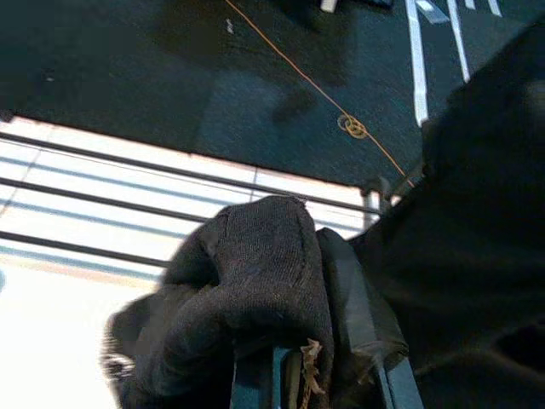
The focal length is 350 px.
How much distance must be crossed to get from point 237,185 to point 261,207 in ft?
2.589

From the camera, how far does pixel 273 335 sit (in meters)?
0.066

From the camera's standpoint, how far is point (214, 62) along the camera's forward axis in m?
1.058

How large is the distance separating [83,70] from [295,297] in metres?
1.110

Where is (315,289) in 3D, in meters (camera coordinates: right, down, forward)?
(0.008, 0.016, 0.065)

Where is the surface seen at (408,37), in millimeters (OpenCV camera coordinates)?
(496, -593, 1263)

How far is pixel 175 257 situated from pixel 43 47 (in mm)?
1146

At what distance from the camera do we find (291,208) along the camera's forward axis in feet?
0.261

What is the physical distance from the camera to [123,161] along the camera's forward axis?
84.9cm

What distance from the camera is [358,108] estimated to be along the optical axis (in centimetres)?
105.8

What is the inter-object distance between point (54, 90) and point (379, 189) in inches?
35.05

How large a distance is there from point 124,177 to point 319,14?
91.1cm

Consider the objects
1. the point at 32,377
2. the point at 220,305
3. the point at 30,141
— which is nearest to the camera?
the point at 220,305

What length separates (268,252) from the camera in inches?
2.72

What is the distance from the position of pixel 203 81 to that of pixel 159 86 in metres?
0.123

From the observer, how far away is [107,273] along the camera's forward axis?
0.714 metres

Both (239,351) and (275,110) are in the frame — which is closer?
(239,351)

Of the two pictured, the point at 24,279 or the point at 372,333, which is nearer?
the point at 372,333

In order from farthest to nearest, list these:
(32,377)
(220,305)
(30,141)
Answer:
(30,141) > (32,377) > (220,305)

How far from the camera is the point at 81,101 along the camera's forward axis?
3.001 feet

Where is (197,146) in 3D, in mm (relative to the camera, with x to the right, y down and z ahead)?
(-194, -140, 907)

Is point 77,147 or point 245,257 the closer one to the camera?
point 245,257

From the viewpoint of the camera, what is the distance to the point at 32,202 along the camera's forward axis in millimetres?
773
